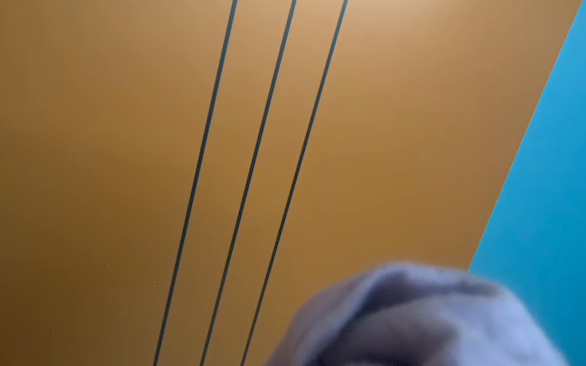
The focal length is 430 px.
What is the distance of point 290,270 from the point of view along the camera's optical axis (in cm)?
36.0

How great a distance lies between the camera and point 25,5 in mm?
249

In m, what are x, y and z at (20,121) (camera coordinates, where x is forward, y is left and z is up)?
(0.269, 0.163, 0.035)

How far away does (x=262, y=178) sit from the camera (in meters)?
0.32

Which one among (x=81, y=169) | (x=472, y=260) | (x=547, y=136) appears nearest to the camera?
(x=81, y=169)

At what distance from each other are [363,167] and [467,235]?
0.447 feet

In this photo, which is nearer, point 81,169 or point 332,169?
point 81,169

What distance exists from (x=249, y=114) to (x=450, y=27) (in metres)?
0.17

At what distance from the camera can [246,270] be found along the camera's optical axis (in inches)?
13.70

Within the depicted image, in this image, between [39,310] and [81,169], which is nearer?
[81,169]

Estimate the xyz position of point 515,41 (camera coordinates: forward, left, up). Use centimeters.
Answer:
(34.0, -18.2, 10.8)

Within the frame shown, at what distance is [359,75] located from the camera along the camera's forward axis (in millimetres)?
314

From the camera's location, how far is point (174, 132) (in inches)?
11.59

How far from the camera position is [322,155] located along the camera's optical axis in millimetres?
329

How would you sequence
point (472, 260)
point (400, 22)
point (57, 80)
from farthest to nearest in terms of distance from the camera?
1. point (472, 260)
2. point (400, 22)
3. point (57, 80)

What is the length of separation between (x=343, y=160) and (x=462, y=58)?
0.397 ft

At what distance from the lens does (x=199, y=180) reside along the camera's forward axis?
0.31 metres

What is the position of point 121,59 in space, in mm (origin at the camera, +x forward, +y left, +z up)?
(271, 104, 71)

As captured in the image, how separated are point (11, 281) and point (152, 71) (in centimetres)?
16.4

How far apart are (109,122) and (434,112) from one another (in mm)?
240

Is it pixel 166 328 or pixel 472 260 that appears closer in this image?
pixel 166 328

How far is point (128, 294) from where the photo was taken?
12.93 inches

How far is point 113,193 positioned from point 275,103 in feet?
0.41
